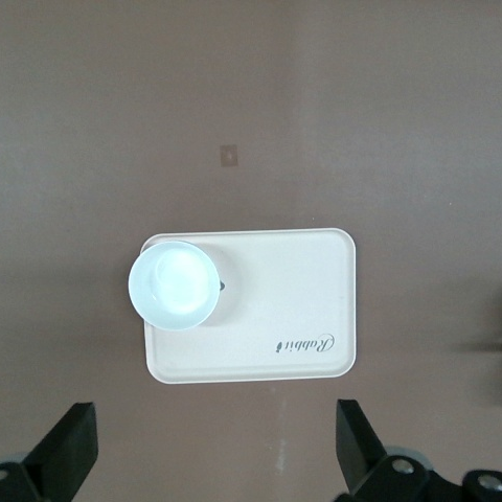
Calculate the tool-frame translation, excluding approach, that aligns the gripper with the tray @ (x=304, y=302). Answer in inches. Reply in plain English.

It's 3.9 inches to the right and 1.7 inches down in the gripper's frame.

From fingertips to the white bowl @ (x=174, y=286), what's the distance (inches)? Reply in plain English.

It's 16.4 inches.

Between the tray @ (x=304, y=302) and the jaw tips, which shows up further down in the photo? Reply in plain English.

In the photo, the jaw tips appear further down.

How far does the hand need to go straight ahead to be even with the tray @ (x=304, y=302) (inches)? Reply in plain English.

16.8 inches or so.

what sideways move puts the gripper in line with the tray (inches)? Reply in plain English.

3.9 inches to the right.

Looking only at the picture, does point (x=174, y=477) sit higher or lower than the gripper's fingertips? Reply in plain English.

Point (x=174, y=477) is lower in the picture.

